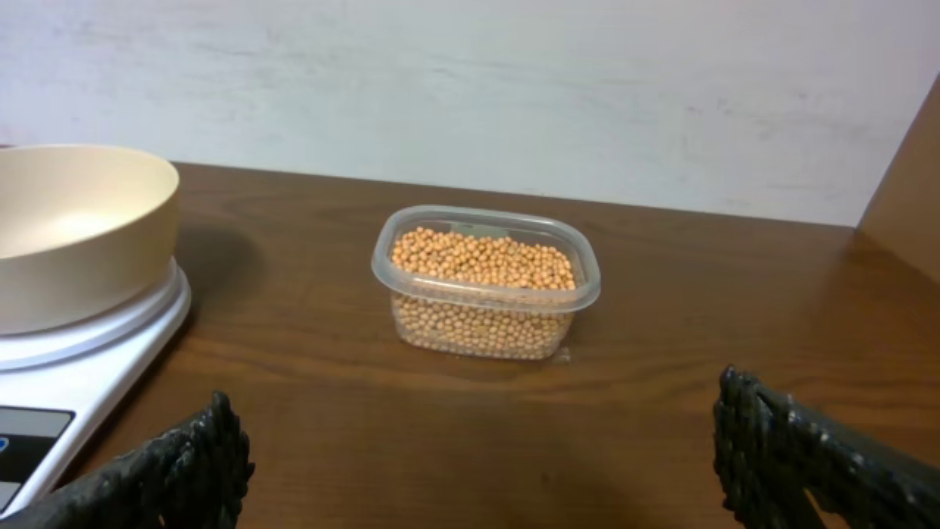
If arms enter from the left and right edges of the photo and the nearer arm always does the grasp, should the left arm take the white scale seen at (74,366)?

yes

If the camera turned away from the bowl seen at (90,215) by mistake, from which edge of the view would the bowl seen at (90,215) leave, right or left?

left

